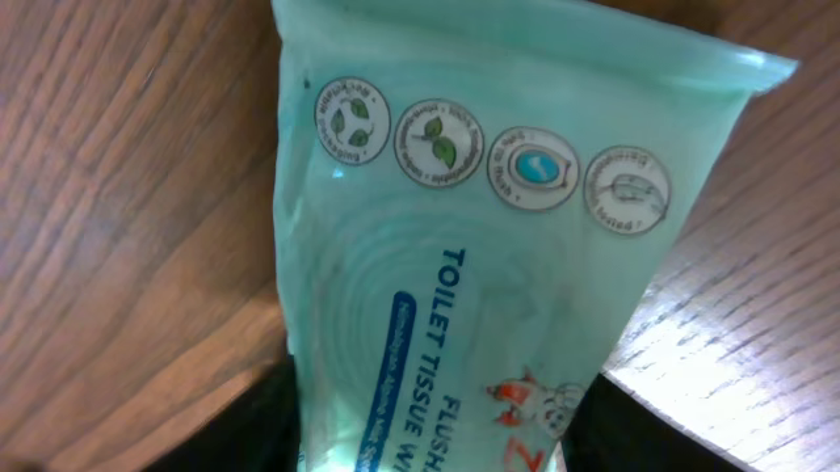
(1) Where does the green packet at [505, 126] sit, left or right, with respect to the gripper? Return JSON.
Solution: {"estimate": "right"}
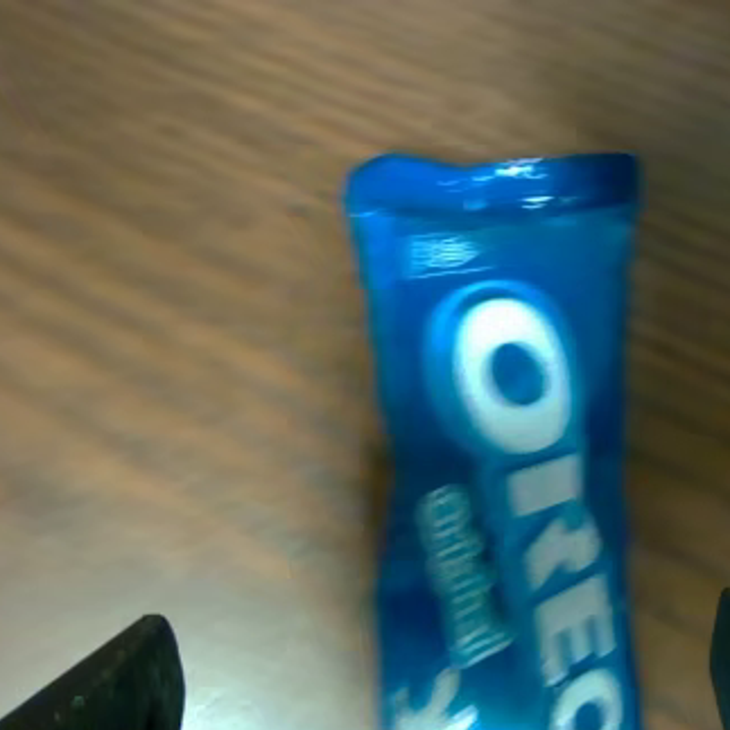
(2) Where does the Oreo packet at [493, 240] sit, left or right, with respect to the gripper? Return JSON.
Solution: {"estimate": "right"}
